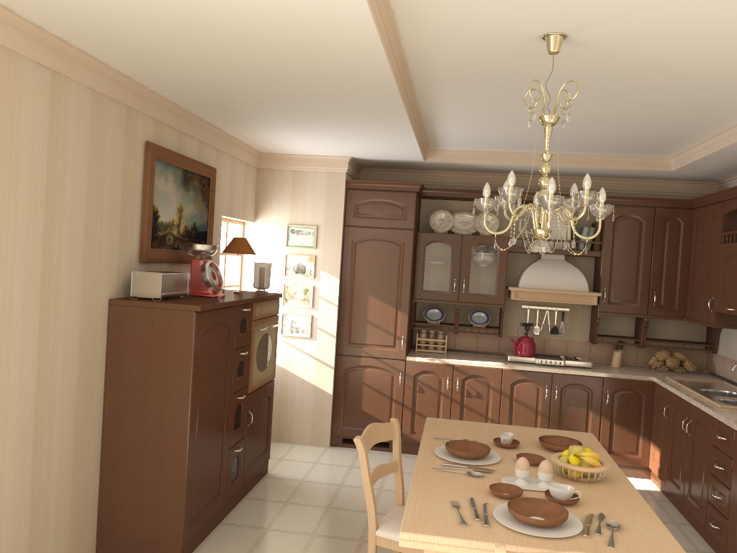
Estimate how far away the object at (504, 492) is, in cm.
241.6
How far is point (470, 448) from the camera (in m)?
2.870
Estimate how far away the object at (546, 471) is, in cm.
254.7
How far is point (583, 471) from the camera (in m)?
2.661
